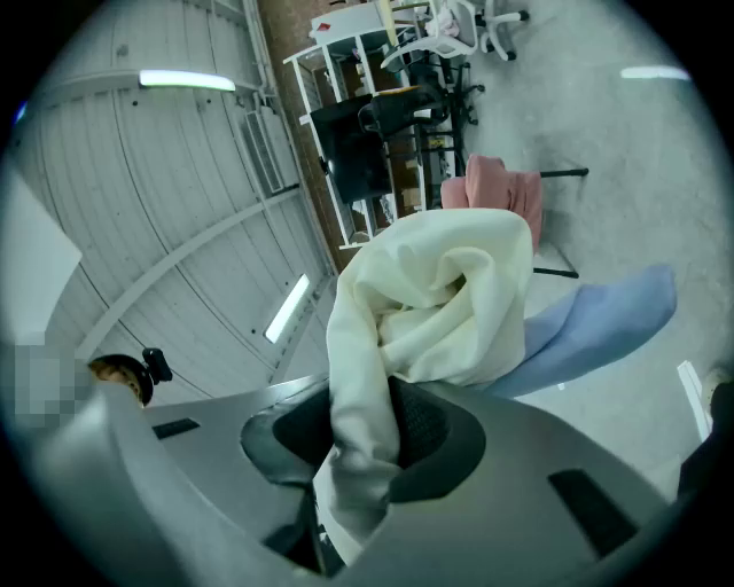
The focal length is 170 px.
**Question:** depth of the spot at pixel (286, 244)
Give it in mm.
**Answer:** 2876 mm

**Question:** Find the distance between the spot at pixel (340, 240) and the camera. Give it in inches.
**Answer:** 142.3 in

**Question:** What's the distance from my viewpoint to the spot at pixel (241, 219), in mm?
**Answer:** 1791 mm

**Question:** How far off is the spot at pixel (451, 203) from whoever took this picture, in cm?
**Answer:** 100.7 cm

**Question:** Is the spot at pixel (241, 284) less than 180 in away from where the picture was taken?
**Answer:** yes

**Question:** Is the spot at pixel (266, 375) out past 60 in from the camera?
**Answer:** yes

